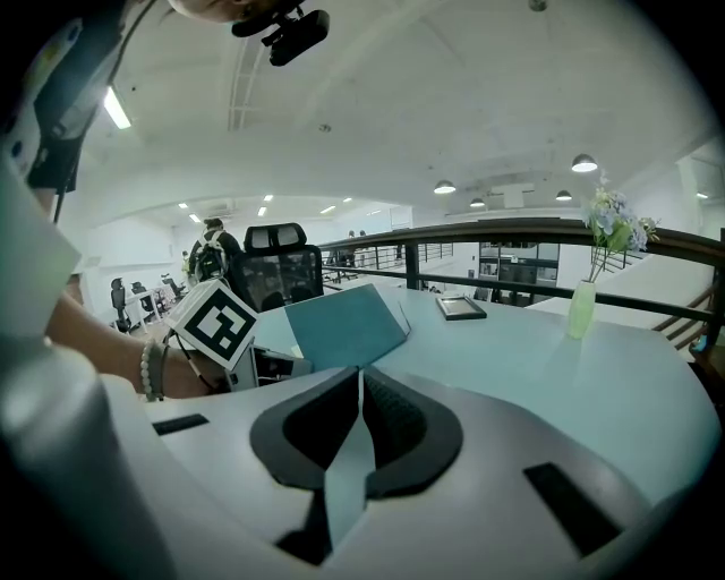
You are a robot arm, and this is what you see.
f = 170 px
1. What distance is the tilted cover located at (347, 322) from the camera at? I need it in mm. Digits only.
322
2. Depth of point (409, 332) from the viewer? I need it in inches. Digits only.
15.2
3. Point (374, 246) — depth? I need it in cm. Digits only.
101.4
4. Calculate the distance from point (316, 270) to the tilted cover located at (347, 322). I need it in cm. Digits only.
76.0
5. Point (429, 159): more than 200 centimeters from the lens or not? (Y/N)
Y.
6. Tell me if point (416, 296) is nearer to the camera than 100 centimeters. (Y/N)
Y.
